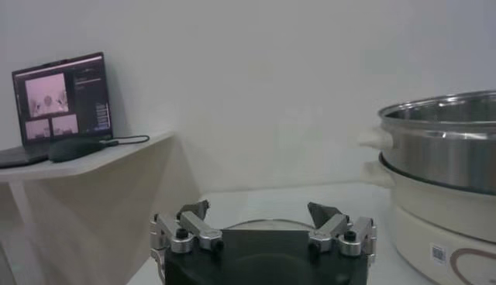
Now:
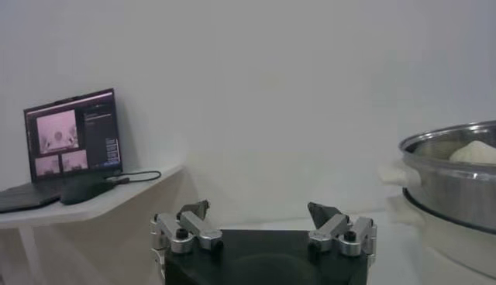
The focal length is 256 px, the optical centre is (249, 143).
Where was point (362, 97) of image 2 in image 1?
[352, 68]
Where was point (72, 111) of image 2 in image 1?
[61, 75]
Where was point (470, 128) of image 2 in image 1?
[448, 99]
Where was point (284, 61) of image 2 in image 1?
[276, 28]
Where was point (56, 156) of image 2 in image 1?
[46, 120]
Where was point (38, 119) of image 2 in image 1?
[27, 82]
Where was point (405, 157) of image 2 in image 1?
[382, 123]
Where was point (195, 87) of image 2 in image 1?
[186, 53]
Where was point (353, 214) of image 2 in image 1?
[337, 183]
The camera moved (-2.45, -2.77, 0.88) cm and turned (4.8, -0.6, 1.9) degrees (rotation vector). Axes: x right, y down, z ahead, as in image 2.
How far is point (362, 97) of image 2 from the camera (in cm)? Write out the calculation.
In image 1: (352, 68)
Lens distortion: small
Without the rotation = (352, 68) rotated by (-4.8, 0.6, -1.9) degrees = (351, 87)
Parallax in x = 351 - 362 = -11 px
Pixels from centre = 351 - 249 = 102 px
Depth = (focal length * move right - pixels from centre * move ahead) / parallax = (256 * (-2.45) - 102 * 0.88) / (-11) = (-627.2 - 89.76) / (-11) = -716.96 / (-11) = 65.2 cm
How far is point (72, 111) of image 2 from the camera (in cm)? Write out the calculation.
In image 1: (61, 75)
Lens distortion: small
Without the rotation = (61, 75) rotated by (-4.8, 0.6, -1.9) degrees = (67, 104)
Parallax in y = 104 - 111 = -7 px, too small to triangulate
Estimated depth ~ 80.4 cm
